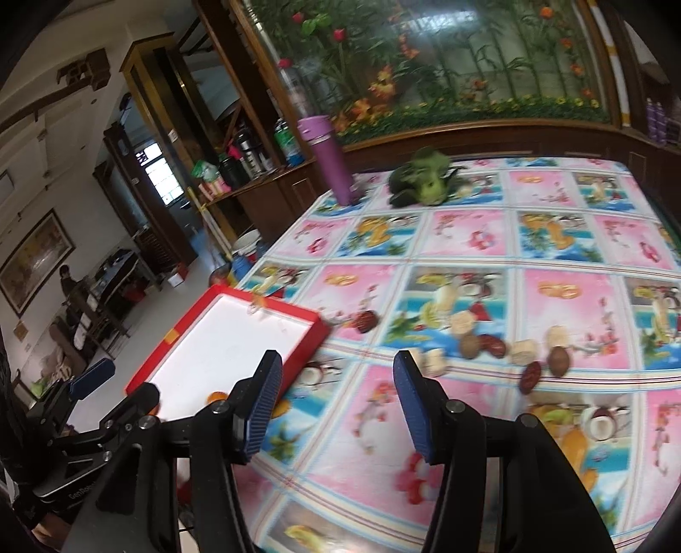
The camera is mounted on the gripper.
depth from camera for the surface at (315, 227)
A rough figure will do. Tell me briefly.
=> The surface at (315, 227) sits about 531 millimetres away.
Camera-to-surface at (365, 475) range? A rough figure will do. Tell me briefly.
=> It's roughly 159 millimetres from the lens.
How far off is the surface at (284, 162) from whoever took this picture? A rough figure will do. Tell me briefly.
=> 1482 millimetres.
how far apart the surface at (284, 162) and the surface at (295, 440)
A rough figure will do. Tell me briefly.
=> Roughly 1601 millimetres.
For the log: distance between the surface at (315, 227) and the surface at (346, 205)? A rough figure will do. Tell me briefly.
=> I'd say 90 millimetres.
Does the surface at (460, 335) fall at a range of less than 100 millimetres from the camera? (Y/N)
=> N
What's the as-the-crow-flies distance from the surface at (365, 475) to the surface at (359, 62)? A rough figure will do. Tell me briefly.
=> About 1456 millimetres, straight-line.
